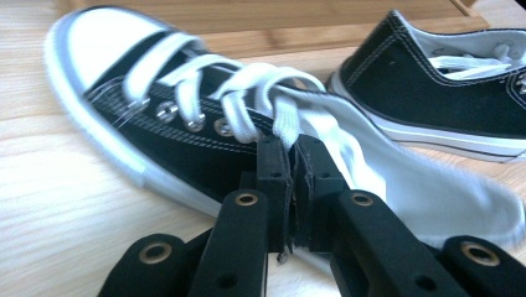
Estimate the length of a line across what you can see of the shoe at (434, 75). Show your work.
Real size ≈ 8.1 cm
Edges: (424, 146), (440, 34)
Size in pixels = √((440 − 424)² + (146 − 34)²) = 113 px
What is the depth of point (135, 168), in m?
0.130
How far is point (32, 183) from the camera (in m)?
0.141
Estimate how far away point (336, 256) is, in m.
0.075
